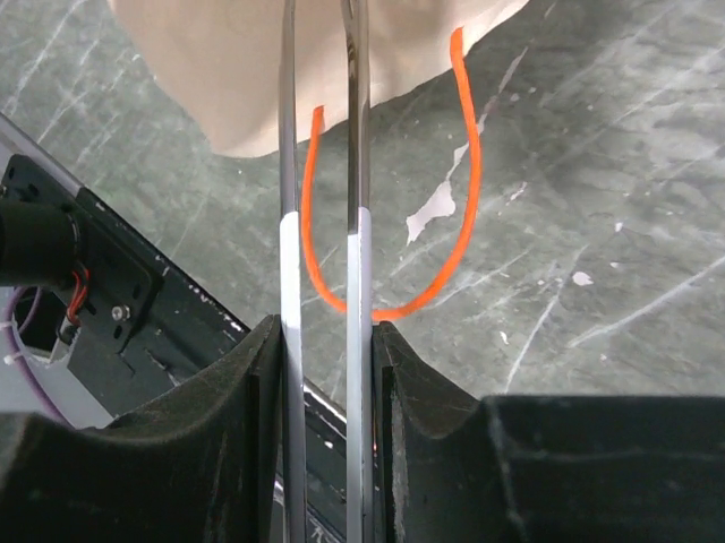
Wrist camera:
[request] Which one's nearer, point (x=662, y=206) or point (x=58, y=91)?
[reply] Point (x=662, y=206).
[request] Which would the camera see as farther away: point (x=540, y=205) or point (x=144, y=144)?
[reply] Point (x=144, y=144).
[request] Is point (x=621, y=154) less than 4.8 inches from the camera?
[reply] No.
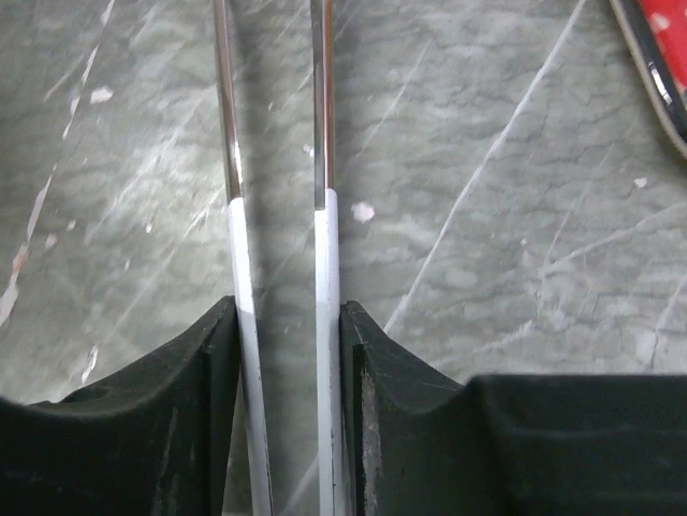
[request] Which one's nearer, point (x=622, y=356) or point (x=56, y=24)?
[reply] Point (x=622, y=356).
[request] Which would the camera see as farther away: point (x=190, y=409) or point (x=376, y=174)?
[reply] Point (x=376, y=174).
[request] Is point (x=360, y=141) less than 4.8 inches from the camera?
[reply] No.
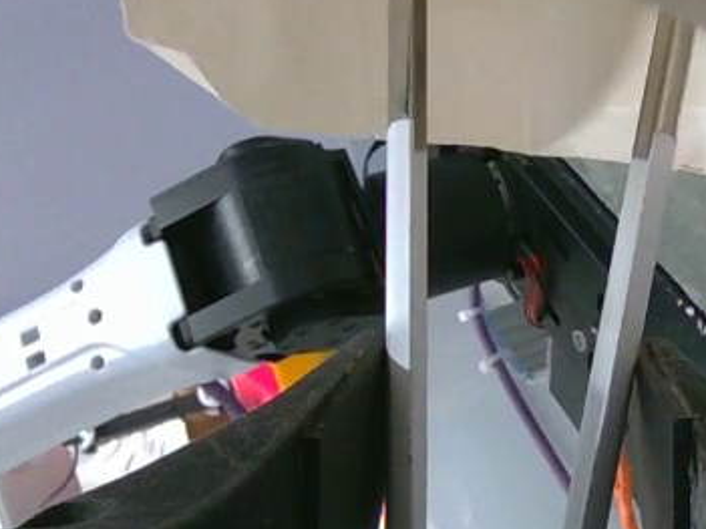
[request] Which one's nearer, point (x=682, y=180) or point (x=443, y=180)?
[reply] Point (x=682, y=180).
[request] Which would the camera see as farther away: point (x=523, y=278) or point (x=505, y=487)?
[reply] Point (x=505, y=487).
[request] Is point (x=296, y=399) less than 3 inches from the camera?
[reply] No.
